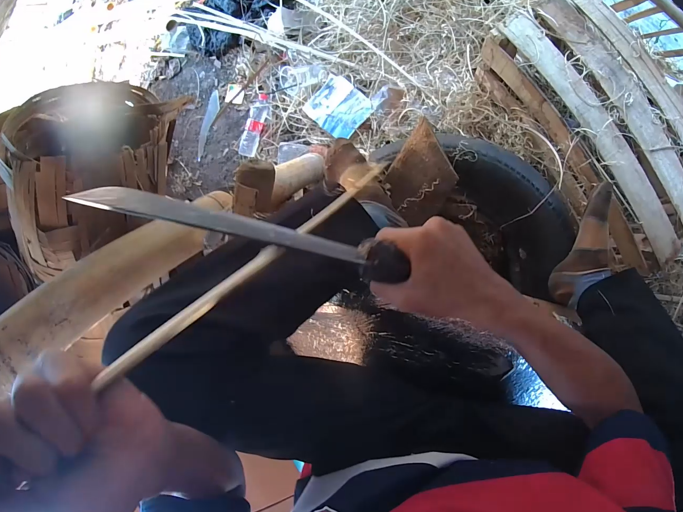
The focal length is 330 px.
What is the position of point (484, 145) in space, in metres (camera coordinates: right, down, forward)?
(0.260, -0.206, 0.530)

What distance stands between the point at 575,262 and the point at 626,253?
9.45 inches

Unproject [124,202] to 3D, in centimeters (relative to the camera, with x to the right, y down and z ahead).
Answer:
(-17.1, -4.4, 21.2)

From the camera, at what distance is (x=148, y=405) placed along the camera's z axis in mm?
131

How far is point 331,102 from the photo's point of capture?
870 millimetres

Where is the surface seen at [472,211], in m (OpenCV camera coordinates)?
(0.250, -0.087, 0.586)

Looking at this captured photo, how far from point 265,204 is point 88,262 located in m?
0.290

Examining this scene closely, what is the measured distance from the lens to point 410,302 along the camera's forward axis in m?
0.272

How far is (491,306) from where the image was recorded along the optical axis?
252 millimetres

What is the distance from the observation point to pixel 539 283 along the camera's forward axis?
540mm

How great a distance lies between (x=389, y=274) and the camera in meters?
0.268

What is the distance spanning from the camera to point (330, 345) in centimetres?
54.7

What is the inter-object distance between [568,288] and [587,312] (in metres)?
0.056

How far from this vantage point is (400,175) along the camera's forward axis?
53.8cm

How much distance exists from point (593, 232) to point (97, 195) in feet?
2.113

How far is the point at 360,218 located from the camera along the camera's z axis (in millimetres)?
446

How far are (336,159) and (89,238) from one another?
1.420 ft

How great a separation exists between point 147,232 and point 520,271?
0.675 m
